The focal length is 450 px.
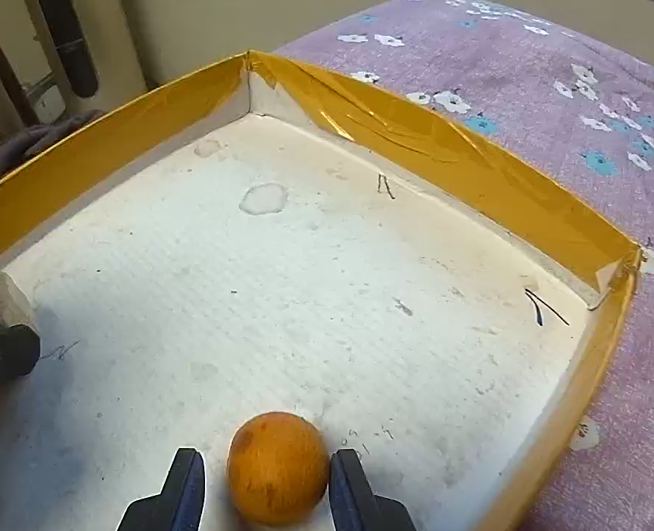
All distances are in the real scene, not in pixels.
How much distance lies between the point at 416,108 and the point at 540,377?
12.7cm

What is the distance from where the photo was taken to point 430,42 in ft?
1.209

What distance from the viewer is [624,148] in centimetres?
27.7

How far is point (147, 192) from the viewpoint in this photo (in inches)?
8.52

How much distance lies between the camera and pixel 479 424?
14.2 cm

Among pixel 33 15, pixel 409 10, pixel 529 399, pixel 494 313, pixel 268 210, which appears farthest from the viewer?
pixel 33 15

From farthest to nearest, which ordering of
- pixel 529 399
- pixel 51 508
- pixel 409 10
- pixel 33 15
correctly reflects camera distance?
pixel 33 15, pixel 409 10, pixel 529 399, pixel 51 508

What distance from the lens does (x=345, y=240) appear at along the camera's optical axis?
0.640 feet

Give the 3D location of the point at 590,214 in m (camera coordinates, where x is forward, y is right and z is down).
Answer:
(0.161, 0.107, -0.025)

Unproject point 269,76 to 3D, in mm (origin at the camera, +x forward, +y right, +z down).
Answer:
(241, -29, -109)

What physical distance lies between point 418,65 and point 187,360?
293 millimetres

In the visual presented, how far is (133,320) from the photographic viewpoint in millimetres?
165

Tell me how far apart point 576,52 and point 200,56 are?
1.586 metres

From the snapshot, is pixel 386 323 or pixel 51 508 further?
pixel 386 323

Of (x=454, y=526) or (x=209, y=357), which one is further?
(x=209, y=357)

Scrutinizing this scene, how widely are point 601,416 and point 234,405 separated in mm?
139

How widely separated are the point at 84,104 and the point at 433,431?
182.9 cm

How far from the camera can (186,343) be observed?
159 millimetres

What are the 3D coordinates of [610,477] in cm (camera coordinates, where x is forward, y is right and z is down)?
(12.8, 10.7, 6.9)

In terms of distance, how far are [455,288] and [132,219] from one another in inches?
5.94

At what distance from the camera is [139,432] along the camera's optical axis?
0.135 metres

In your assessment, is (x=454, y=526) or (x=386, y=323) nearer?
(x=454, y=526)

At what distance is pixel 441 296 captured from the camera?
0.177 meters
